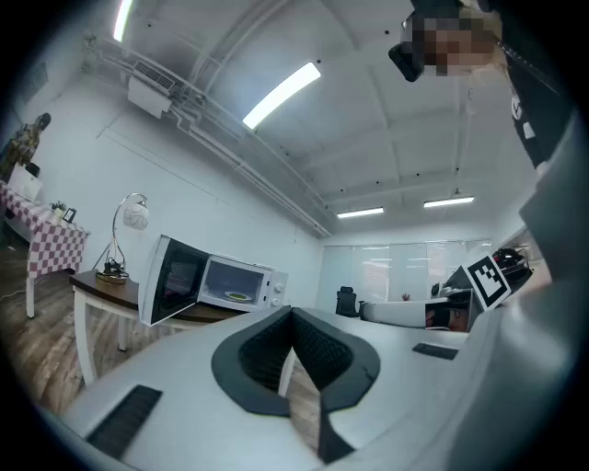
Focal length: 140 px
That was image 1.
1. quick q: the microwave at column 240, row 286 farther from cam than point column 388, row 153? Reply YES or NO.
NO
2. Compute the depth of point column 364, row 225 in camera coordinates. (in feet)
~14.1 feet
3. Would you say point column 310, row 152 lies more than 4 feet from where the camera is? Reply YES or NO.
YES
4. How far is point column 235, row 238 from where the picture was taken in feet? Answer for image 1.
~9.0 feet
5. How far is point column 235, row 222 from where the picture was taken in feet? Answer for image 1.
~9.0 feet
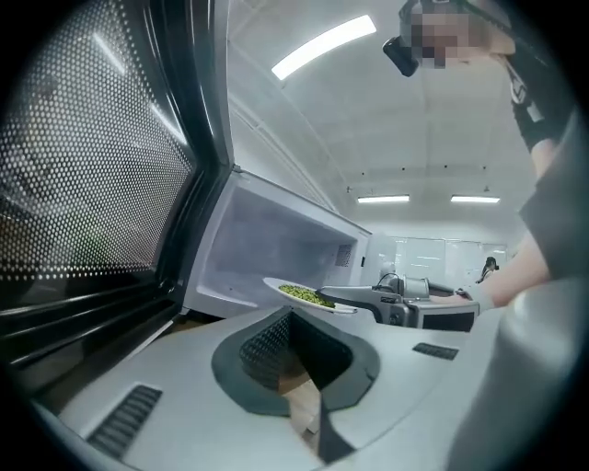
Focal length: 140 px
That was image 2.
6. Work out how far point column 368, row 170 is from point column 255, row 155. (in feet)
~9.3 feet
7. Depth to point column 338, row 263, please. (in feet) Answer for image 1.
~14.4 feet
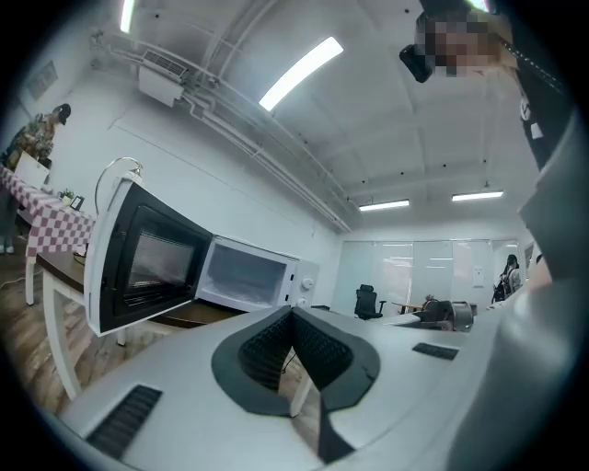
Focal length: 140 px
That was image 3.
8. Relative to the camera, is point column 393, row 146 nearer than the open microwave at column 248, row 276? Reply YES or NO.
NO
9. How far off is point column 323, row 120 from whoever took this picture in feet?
~7.3 feet
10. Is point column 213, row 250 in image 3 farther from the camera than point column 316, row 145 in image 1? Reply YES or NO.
NO
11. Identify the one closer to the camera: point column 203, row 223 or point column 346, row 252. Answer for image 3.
point column 203, row 223
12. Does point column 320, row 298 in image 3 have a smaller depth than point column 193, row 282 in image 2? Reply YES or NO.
NO
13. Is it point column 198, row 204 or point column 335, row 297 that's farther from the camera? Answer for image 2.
point column 335, row 297
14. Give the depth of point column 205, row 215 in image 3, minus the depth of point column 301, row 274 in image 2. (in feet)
5.2 feet
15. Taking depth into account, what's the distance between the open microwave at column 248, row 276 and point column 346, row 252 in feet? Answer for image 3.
~13.6 feet
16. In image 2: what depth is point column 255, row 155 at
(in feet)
~7.8 feet
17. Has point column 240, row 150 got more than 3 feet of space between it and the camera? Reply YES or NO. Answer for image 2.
YES
